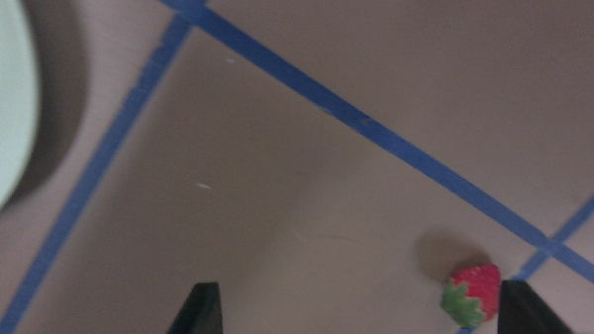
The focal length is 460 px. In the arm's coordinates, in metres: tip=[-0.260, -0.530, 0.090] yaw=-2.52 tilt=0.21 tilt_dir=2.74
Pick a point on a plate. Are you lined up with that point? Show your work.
Plate: pixel (18, 68)
Spot straight below the gripper: (329, 185)
Gap right in the picture ≈ -0.137 m
Gap up in the picture ≈ 0.068 m
Picture right, in the arm's axes = (cos(yaw), sin(yaw)) = (cos(-2.52), sin(-2.52)) = (-0.813, -0.582)
Picture up, in the arm's axes = (-sin(yaw), cos(yaw)) = (0.582, -0.813)
Move = gap right · picture right + gap up · picture up = -0.137 · (-0.813, -0.582) + 0.068 · (0.582, -0.813) = (0.151, 0.024) m
Goal = tip + move = (-0.260, -0.530) + (0.151, 0.024) = (-0.109, -0.506) m
Distance to move = √(0.151² + 0.024²) = 0.153 m
Lined up (within 0.02 m)? 0.153 ≥ 0.02, so no
